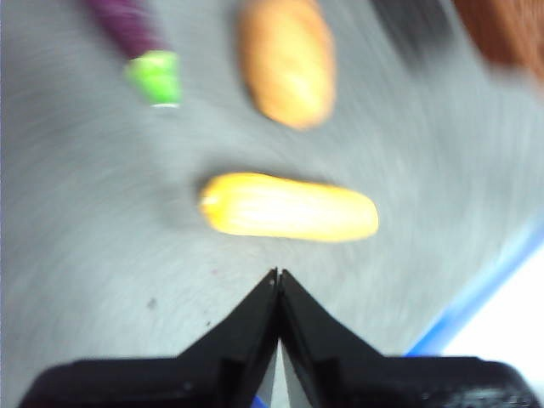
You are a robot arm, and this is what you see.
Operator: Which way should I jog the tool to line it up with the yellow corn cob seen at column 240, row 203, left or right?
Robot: left
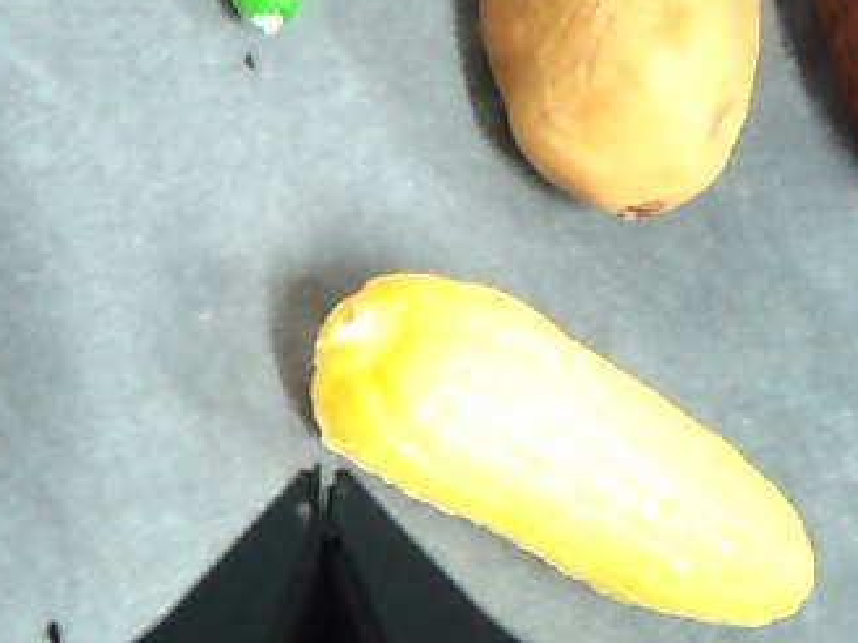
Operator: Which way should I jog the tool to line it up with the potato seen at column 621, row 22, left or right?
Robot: right
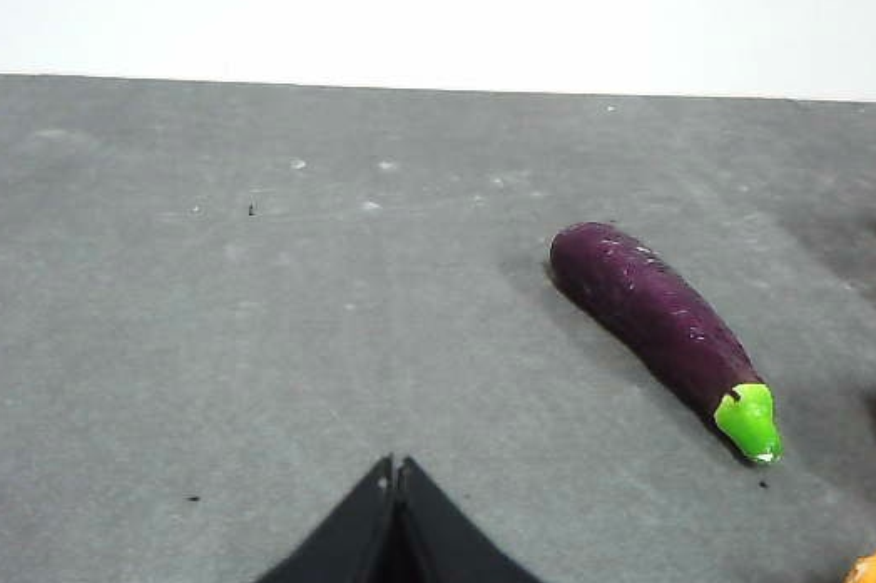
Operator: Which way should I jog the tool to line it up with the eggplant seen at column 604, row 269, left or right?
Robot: right
